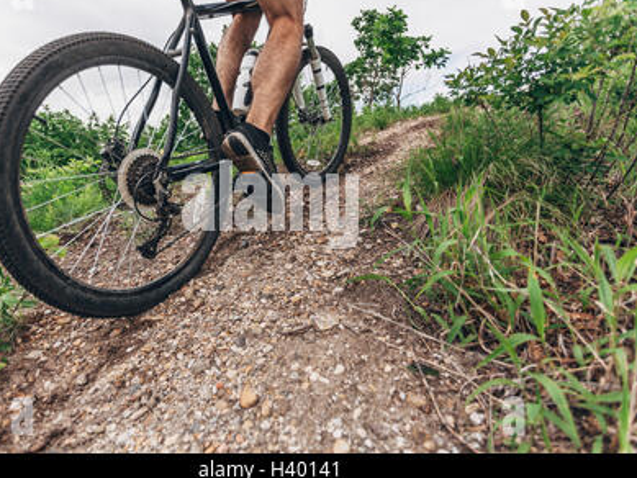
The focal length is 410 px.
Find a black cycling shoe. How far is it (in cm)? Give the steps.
Position in the image: (254, 159)
Edge pixels: (238, 126), (280, 208)
Span in pixels = √((280 - 238)² + (208 - 126)²) = 92 px
True span ≈ 24.0 cm
Depth = focal length × true span / span in pixels = 410 × 24.0 / 92 = 107.0 cm
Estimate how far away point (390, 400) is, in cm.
70.2
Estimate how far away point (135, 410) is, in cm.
76.2
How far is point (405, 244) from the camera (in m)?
0.992
